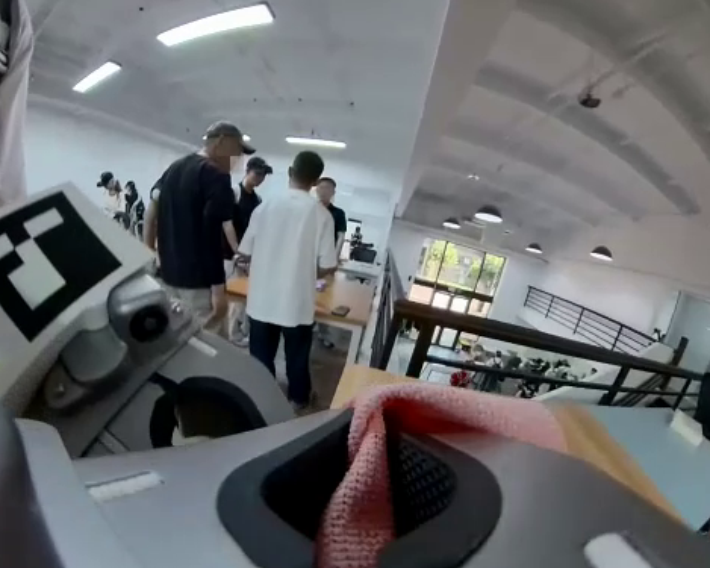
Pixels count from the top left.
How much distance separates the camera from pixel 542,150?

Around 3.04m

How far back from the lens is pixel 565,173?

Around 3.27m

Which is more close to camera, pixel 420,96 or pixel 460,317?

Pixel 460,317

I'd like the distance from the camera to pixel 345,131.

Around 4.50m

Tell which is farther away: pixel 414,93 or pixel 350,99.

Pixel 350,99

